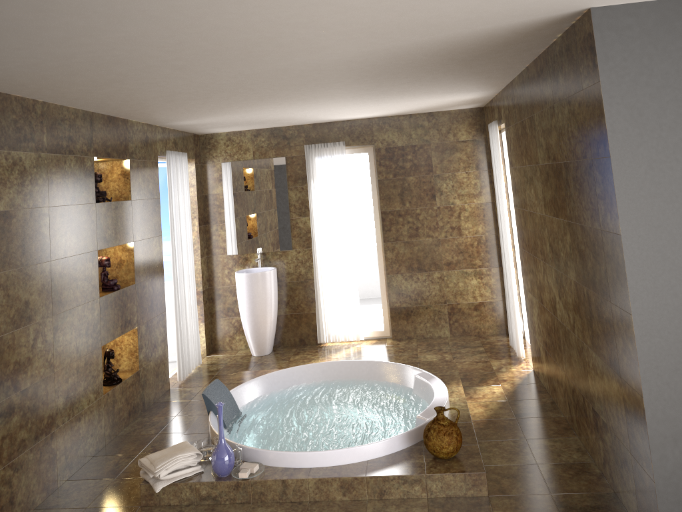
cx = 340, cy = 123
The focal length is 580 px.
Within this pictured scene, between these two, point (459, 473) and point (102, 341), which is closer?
point (459, 473)

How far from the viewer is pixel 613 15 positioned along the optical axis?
273 cm

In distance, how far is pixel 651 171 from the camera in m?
2.64

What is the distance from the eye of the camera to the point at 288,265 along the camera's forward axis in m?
6.60

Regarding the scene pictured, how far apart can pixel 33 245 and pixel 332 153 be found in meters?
3.53

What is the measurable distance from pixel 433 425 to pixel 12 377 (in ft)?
8.15

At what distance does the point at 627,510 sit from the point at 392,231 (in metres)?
3.76

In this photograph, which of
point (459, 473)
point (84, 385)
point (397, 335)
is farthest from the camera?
point (397, 335)

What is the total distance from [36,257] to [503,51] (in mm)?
3241

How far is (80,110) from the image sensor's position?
14.3ft

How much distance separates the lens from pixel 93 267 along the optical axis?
4326 mm

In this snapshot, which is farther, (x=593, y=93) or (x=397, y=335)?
(x=397, y=335)

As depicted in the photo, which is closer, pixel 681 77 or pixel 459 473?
pixel 681 77

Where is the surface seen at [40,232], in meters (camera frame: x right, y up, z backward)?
(-1.96, -0.71, -3.75)

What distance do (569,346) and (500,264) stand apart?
2619 mm

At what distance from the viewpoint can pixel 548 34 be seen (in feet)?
10.6

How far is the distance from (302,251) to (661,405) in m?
4.47

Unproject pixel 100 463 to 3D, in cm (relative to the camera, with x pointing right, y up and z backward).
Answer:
(-166, -235, -397)

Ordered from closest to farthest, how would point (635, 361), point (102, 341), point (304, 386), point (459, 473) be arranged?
1. point (635, 361)
2. point (459, 473)
3. point (102, 341)
4. point (304, 386)

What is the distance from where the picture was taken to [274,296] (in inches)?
248

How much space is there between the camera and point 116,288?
15.2ft

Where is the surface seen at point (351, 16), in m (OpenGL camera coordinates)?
(0.05, 0.47, -2.55)

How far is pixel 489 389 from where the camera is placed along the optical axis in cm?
472
